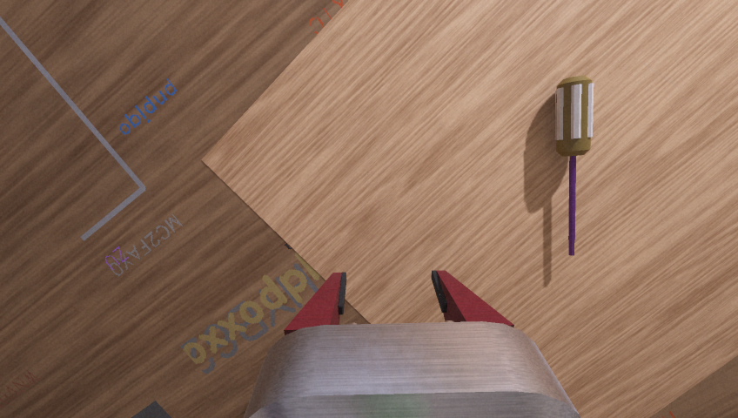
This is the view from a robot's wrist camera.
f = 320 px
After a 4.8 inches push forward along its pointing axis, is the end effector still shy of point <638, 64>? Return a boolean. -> False
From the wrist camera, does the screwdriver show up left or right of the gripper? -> Right
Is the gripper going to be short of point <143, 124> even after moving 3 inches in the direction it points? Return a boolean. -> False
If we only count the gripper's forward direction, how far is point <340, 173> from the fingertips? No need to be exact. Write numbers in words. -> Two inches
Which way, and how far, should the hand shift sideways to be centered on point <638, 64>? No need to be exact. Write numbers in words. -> Right by six inches
